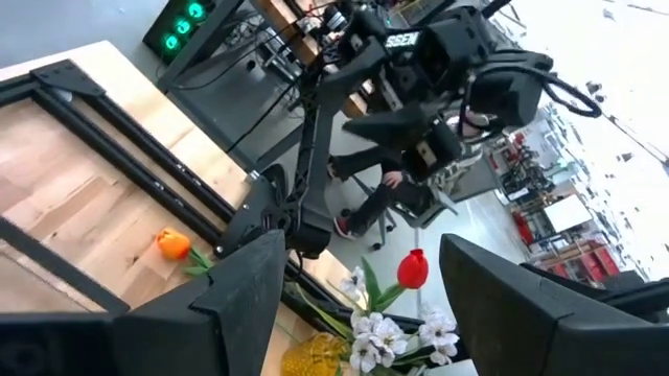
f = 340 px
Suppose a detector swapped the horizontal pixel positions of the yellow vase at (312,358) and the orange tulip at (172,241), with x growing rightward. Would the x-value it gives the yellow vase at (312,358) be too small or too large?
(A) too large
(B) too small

B

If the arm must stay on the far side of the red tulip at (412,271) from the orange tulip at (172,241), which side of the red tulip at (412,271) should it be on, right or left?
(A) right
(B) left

A

